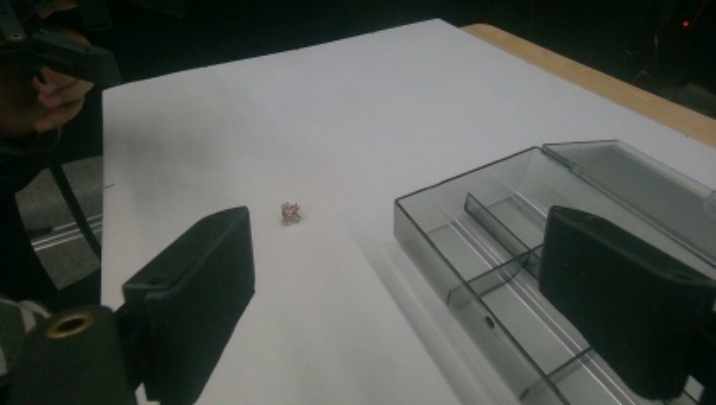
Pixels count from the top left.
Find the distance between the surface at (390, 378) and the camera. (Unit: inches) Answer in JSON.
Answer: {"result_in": 7.7}
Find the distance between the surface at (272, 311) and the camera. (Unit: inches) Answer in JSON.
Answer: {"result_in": 8.9}
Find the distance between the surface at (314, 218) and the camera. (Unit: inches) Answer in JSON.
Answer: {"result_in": 11.2}
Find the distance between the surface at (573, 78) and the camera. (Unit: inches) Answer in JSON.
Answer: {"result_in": 18.8}
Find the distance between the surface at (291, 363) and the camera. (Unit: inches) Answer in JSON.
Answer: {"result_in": 8.0}
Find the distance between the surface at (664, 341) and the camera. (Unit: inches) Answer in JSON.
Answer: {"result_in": 2.5}
